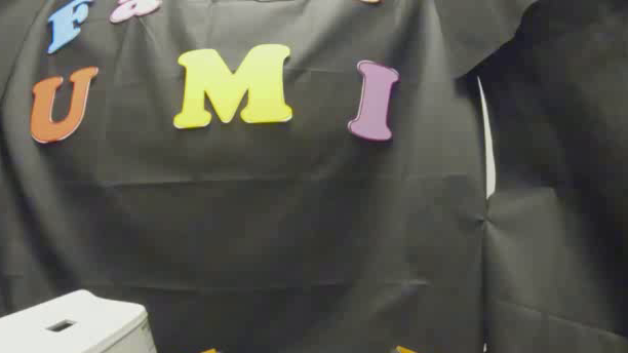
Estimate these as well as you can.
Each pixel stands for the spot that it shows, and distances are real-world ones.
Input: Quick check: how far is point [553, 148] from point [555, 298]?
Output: 0.45 m
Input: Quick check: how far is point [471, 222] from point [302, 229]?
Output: 0.56 m
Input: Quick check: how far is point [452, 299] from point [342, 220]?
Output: 0.49 m
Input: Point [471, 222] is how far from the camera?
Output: 0.98 m
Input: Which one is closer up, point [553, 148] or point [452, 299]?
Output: point [553, 148]
